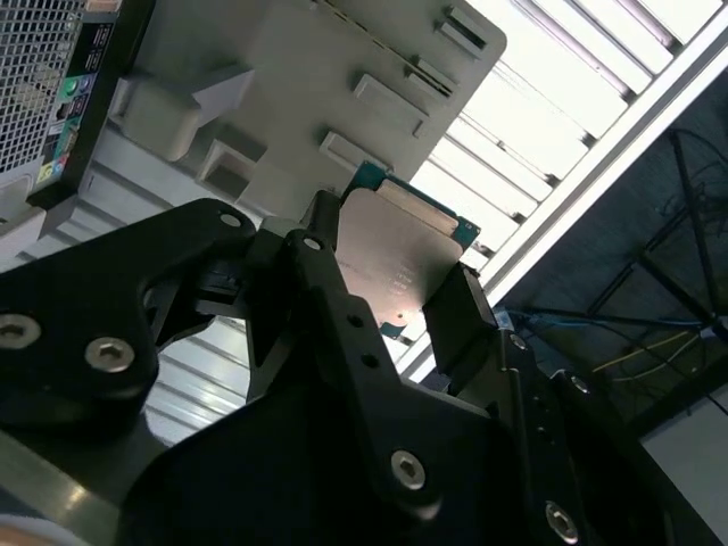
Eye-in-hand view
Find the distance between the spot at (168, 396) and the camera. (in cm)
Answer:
49.1 centimetres.
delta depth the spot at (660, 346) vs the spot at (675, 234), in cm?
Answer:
19.2 centimetres.
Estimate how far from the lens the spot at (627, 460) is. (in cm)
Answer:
9.0 centimetres.
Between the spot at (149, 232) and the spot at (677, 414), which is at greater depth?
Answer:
The spot at (677, 414).
